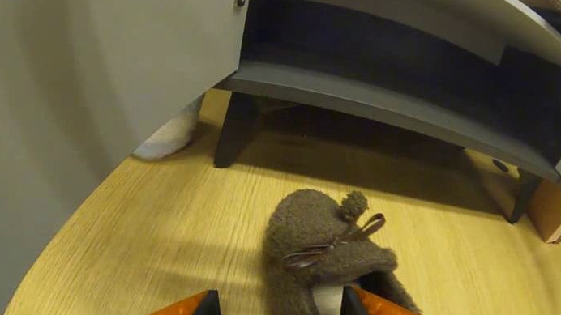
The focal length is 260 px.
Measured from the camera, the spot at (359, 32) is 40.7 centimeters away.
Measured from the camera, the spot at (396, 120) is 22.9 centimeters away.
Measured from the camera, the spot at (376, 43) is 41.4 centimeters away.
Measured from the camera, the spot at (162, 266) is 19.3 centimeters away.
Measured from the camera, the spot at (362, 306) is 10.9 centimeters away.
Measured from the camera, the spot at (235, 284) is 19.2 centimeters away.
